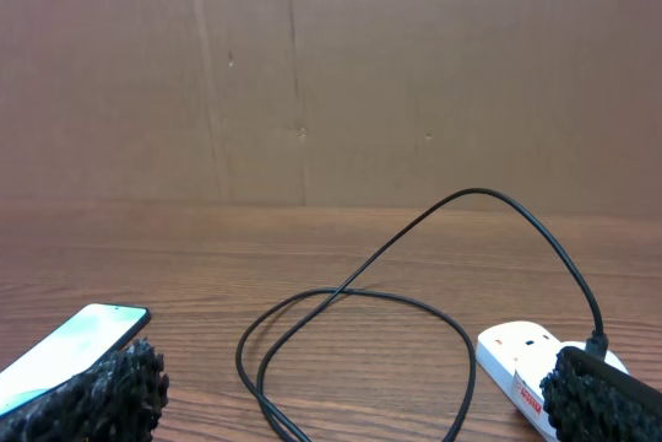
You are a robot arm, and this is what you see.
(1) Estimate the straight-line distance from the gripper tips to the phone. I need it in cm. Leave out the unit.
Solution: 38.2
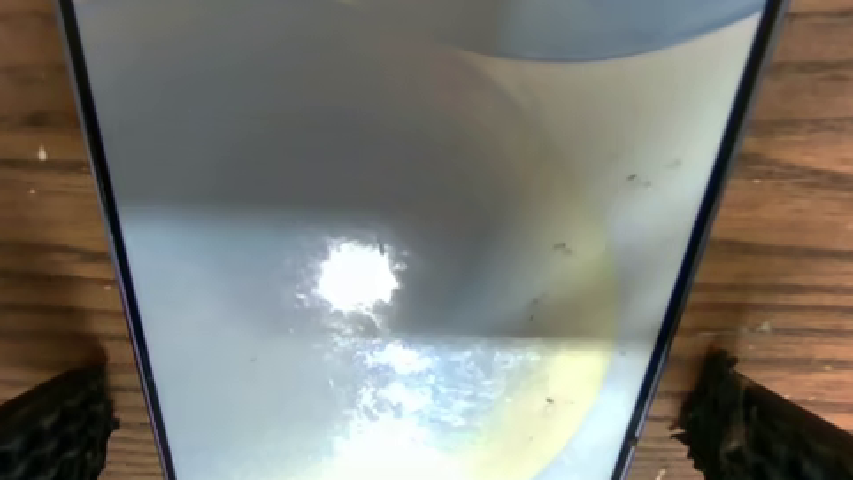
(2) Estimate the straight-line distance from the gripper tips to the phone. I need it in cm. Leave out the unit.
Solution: 5.6
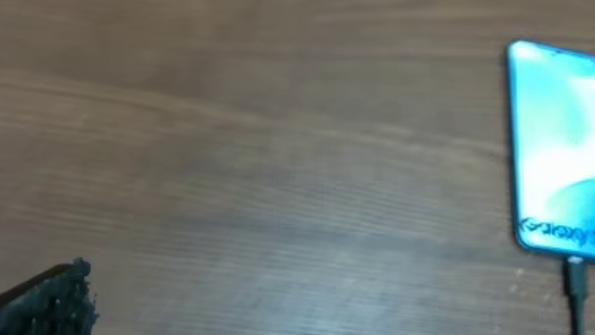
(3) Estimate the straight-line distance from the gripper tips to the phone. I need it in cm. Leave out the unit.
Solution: 28.6
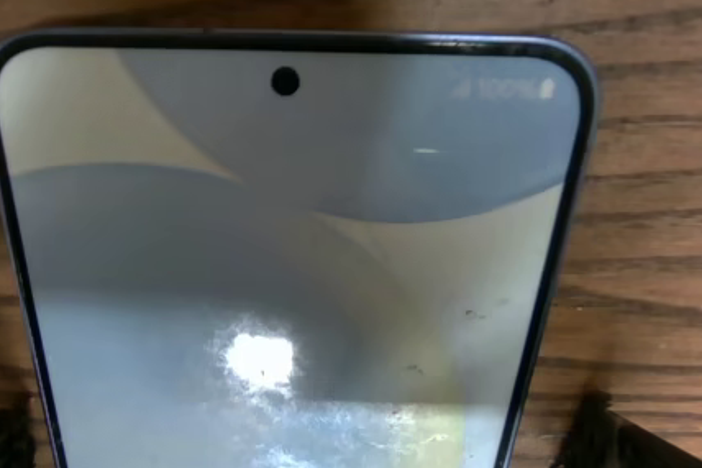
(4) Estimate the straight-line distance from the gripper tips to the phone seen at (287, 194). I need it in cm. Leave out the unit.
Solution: 4.8
